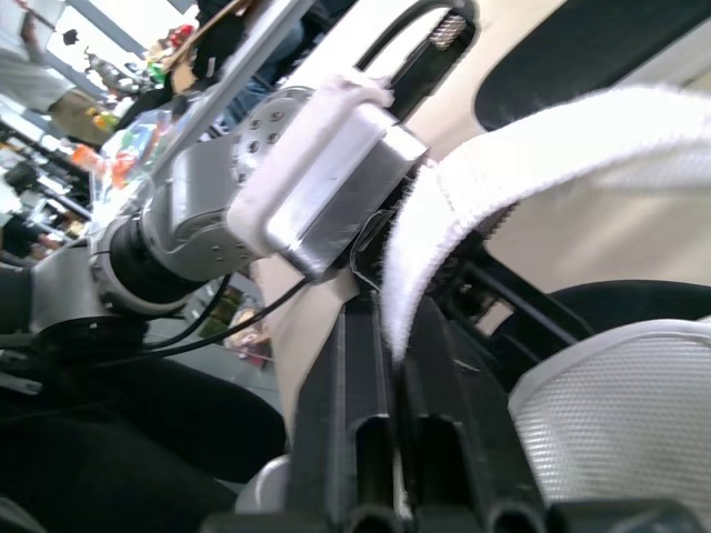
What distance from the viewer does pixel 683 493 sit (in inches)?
3.53

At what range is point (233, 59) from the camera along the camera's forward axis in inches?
44.84

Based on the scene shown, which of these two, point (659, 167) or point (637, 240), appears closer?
point (659, 167)

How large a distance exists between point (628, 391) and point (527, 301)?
0.035 meters

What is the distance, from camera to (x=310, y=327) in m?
0.297

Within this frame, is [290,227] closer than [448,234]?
No

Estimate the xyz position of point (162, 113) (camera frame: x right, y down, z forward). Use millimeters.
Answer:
(-522, -420, 1164)

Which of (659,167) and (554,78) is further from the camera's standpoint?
(554,78)

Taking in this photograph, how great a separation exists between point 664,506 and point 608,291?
11.7 centimetres

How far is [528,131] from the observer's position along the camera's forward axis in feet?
0.227

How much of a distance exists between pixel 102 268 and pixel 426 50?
0.205 m

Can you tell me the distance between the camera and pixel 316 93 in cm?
9.5

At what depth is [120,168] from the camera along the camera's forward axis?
1.132 m

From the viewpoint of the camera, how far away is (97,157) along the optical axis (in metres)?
1.200

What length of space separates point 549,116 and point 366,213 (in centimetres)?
4.2

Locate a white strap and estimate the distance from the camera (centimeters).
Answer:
(532, 140), 6.8 centimeters

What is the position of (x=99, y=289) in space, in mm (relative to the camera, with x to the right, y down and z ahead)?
(-144, 11, 242)

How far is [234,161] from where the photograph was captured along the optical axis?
18.6 cm
